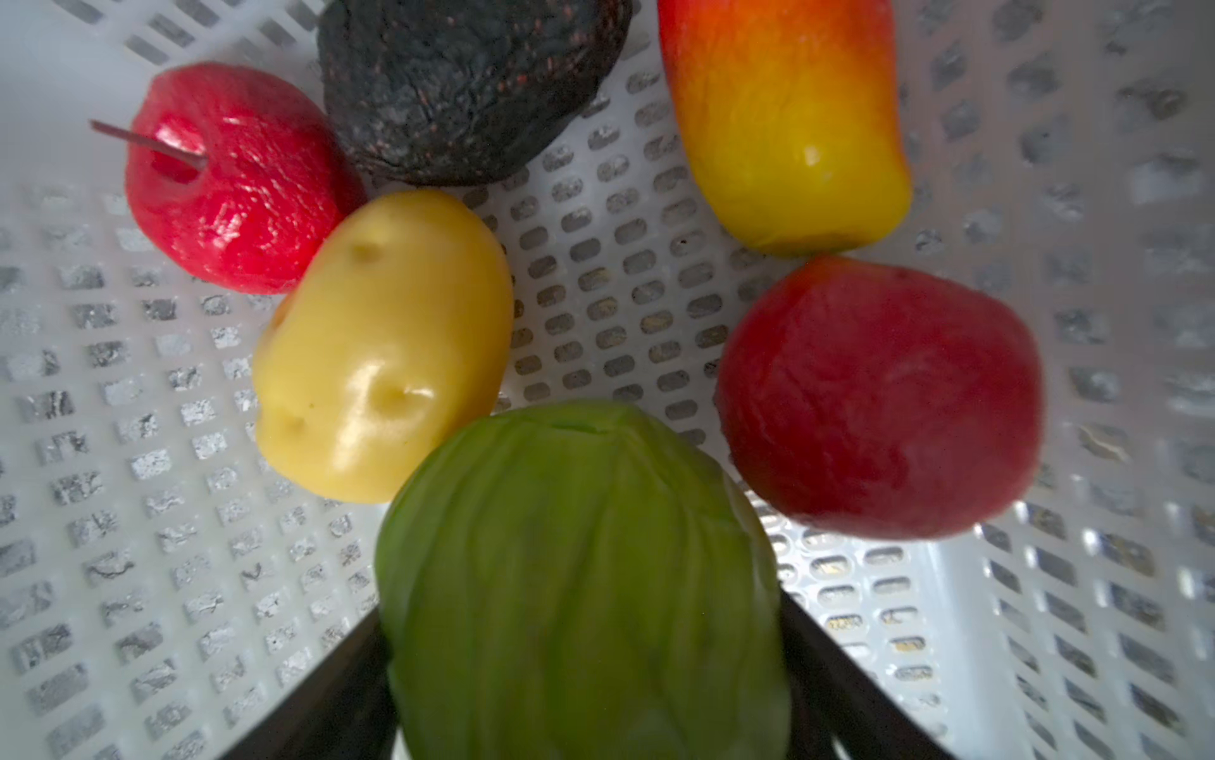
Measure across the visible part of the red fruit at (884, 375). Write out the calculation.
Physical size: about 4.8 cm
Opposite edges: (858, 536), (903, 268)
Size in pixels = sqrt((903 - 858)^2 + (536 - 268)^2) = 272 px
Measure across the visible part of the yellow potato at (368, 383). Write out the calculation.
Physical size: about 8.8 cm
Opposite edges: (298, 484), (481, 221)
Size in pixels = sqrt((481 - 298)^2 + (484 - 221)^2) = 320 px
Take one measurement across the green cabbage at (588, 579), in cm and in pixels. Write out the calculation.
Physical size: about 6.9 cm
Opposite edges: (378, 579), (778, 579)
Size in pixels = 778 - 378 = 400 px
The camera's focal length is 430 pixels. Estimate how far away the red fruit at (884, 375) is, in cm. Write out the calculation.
Distance from the camera = focal length * physical size / size in pixels = 430 * 4.8 / 272 = 7.6 cm
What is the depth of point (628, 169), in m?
0.135
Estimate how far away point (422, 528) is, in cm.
7.2
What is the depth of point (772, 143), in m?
0.084
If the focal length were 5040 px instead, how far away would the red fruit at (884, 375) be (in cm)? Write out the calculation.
Distance from the camera = focal length * physical size / size in pixels = 5040 * 4.8 / 272 = 88.9 cm
